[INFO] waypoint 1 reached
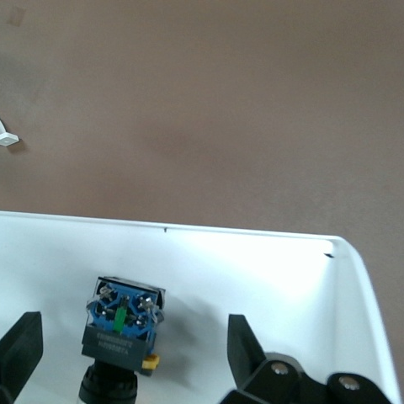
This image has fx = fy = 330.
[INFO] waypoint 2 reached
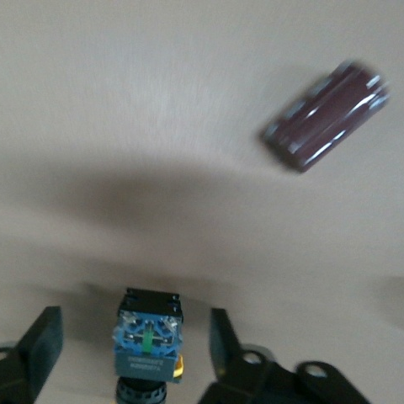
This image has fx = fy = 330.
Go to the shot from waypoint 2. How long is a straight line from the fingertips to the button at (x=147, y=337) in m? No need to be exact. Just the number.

0.01

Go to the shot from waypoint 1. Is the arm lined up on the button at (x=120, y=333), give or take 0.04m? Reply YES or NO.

YES

